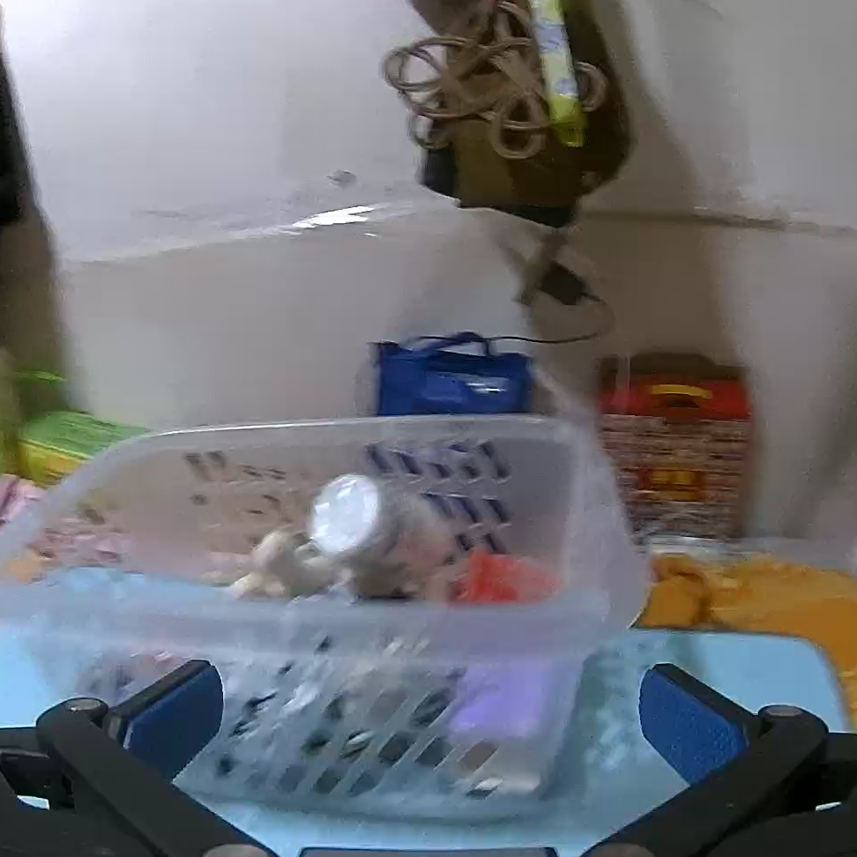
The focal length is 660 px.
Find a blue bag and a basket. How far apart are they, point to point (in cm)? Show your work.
Blue bag: pixel (423, 375), depth ≈ 100.4 cm
Basket: pixel (419, 709), depth ≈ 23.4 cm
Offset across the image ≈ 28.8 cm
Depth offset = 100.4 − 23.4 = 77.0 cm
Distance = √(offset across the image² + depth offset²) = √(28.8² + 77.0²) = 82.2 cm
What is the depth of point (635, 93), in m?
0.856
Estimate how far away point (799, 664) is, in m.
0.337
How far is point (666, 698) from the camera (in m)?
0.115
